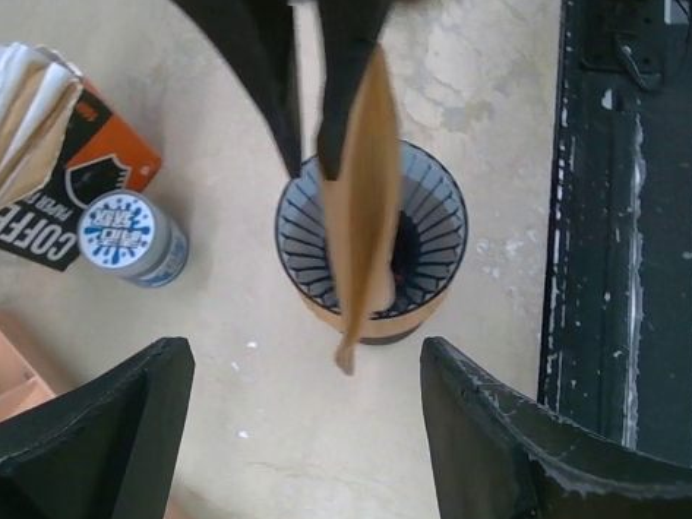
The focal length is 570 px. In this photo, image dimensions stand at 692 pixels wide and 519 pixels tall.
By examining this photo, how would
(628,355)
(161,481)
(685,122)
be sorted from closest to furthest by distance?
(161,481) → (628,355) → (685,122)

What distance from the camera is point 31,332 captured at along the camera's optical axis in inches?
19.06

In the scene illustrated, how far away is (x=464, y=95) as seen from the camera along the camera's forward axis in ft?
1.67

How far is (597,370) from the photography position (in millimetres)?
447

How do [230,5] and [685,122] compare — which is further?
[685,122]

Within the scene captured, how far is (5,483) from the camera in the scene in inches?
2.52

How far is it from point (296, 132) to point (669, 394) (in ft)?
1.23

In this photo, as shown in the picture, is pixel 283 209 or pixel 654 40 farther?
pixel 654 40

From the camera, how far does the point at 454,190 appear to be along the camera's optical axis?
284 mm

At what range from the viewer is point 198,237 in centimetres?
49.4

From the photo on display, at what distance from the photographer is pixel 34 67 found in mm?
387

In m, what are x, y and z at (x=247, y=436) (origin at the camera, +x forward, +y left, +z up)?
(0.454, 0.079, -0.142)

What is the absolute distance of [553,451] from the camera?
0.251ft

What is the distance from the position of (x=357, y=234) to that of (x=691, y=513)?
19.7 centimetres

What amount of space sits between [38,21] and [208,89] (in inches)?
7.85

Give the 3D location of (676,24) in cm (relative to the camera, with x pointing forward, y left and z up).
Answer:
(50.2, -29.1, 20.8)

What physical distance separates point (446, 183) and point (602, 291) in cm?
24.0

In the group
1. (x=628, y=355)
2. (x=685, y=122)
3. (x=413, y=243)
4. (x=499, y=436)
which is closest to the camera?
(x=499, y=436)

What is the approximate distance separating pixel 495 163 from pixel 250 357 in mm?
266

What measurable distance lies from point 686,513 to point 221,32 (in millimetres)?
162

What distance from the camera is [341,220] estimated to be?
238 millimetres

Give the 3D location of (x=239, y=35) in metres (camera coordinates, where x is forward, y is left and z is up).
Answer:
(0.168, 0.032, 0.067)

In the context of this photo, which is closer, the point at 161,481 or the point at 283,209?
the point at 161,481
